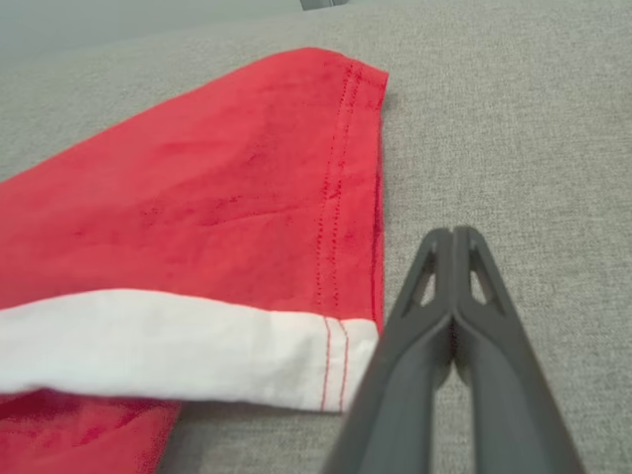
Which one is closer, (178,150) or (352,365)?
(352,365)

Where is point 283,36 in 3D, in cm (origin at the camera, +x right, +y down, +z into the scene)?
(-2.1, -13.2, 32.9)

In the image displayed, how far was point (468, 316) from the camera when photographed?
0.076 m

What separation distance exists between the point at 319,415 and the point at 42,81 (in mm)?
338

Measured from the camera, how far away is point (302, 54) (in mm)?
222

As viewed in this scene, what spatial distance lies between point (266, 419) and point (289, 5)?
2.060 ft

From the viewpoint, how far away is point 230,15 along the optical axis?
2.290 ft

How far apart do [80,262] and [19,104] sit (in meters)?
0.248

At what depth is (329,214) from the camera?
177mm

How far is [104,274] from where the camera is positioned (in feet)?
0.522

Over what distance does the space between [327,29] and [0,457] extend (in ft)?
0.893

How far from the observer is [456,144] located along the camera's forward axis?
0.201 m

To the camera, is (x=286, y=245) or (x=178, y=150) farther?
(x=178, y=150)

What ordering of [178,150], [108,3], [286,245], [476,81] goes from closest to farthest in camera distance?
[286,245] → [178,150] → [476,81] → [108,3]

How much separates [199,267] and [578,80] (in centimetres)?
17.9

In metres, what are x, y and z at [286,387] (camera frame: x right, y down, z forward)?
(-0.007, 0.041, 0.144)

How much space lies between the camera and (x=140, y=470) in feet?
0.444

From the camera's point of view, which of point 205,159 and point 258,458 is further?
point 205,159

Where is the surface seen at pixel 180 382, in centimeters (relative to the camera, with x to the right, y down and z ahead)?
(-3.3, 3.7, 13.9)

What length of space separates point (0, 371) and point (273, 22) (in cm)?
28.6

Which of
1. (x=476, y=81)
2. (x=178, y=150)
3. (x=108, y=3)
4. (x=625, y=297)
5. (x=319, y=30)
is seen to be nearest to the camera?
(x=625, y=297)

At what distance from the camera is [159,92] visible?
30.8cm

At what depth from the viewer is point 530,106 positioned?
0.202 m
